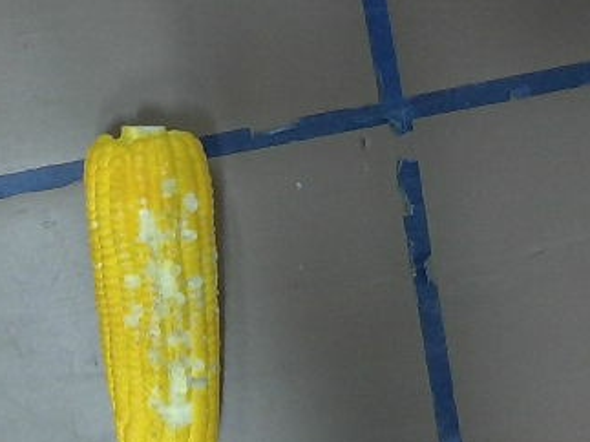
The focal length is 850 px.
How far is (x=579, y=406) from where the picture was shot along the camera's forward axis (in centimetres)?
40.6

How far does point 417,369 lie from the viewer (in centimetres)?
39.3

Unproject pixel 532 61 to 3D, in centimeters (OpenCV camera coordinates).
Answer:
(9.9, -6.8, 37.2)

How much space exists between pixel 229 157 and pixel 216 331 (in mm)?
75

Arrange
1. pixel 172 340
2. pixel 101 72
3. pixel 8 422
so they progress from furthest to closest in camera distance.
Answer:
pixel 8 422, pixel 101 72, pixel 172 340

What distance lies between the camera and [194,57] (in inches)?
13.97

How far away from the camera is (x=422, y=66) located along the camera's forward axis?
367 millimetres

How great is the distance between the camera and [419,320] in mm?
389

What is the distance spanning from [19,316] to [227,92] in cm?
13.6

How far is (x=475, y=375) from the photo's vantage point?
39.7 centimetres

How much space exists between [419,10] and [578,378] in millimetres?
181

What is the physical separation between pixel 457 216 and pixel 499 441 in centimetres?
10.7

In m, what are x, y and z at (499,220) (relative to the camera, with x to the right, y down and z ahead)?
(0.088, -0.001, 0.384)

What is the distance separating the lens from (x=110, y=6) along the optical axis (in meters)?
0.35

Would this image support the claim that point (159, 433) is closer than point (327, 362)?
Yes

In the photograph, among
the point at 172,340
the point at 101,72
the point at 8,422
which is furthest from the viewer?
the point at 8,422

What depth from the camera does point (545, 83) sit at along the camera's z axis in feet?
1.23

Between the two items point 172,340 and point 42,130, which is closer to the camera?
point 172,340

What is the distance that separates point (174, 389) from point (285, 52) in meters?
0.15

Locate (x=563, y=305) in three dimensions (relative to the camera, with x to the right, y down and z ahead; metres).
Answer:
(0.118, 0.037, 0.395)

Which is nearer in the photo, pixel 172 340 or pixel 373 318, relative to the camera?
pixel 172 340

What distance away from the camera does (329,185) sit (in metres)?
0.37

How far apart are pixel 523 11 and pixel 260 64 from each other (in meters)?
0.11
